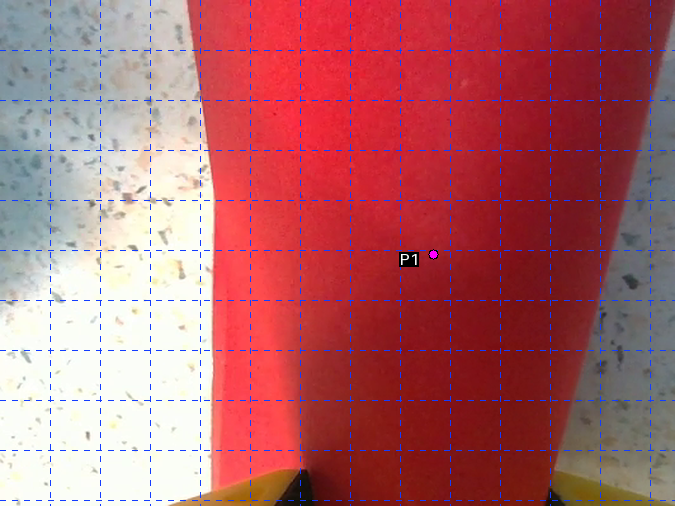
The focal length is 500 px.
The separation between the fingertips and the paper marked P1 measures 0.047 m.
